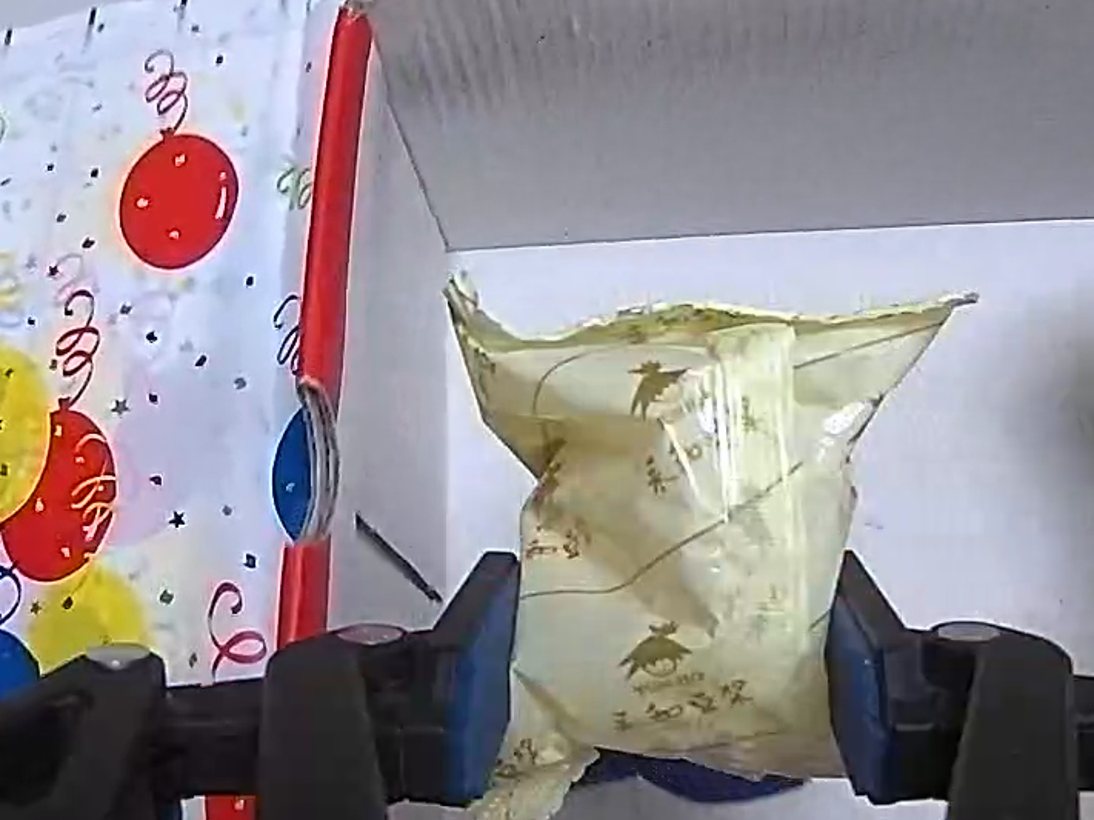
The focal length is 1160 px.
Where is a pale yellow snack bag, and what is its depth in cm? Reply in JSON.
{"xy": [683, 443], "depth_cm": 13.1}
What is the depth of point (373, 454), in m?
0.222
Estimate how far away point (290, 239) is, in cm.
32.7
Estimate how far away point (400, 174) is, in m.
0.263
